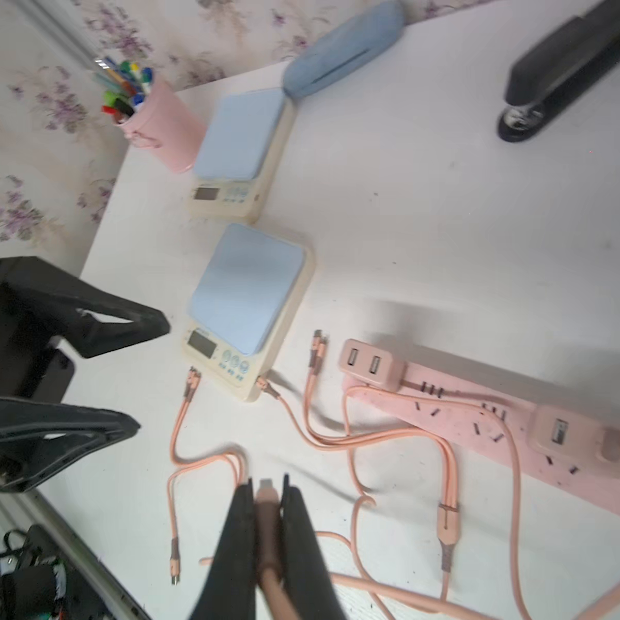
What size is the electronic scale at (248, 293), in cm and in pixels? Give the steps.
Physical size ≈ 16.6 cm
Edge pixels: (211, 376), (274, 237)
Size in the image = √((274 - 211)² + (376 - 237)²) = 153 px
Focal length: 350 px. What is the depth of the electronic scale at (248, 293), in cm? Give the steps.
Depth = focal length · physical size / size in the image = 350 · 16.6 / 153 = 38.0 cm
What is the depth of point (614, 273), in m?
0.257
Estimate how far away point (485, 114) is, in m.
0.341
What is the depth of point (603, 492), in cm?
21.0
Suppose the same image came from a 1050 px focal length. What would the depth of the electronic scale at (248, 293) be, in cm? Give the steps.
Depth = focal length · physical size / size in the image = 1050 · 16.6 / 153 = 113.9 cm
